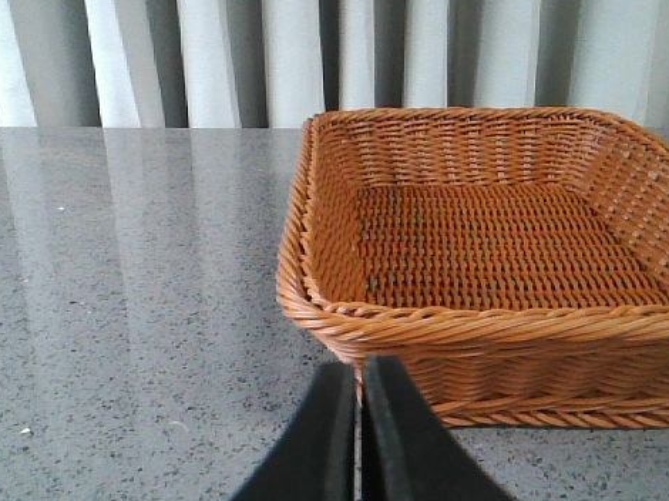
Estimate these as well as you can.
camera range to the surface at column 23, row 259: 466 millimeters
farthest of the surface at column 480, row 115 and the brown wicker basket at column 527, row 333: the surface at column 480, row 115
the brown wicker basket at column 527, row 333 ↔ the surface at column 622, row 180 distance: 261 millimeters
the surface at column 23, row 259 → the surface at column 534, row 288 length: 323 millimeters
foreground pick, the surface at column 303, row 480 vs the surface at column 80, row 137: the surface at column 303, row 480
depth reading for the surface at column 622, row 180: 466 millimeters
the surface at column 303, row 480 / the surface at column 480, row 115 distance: 492 millimeters
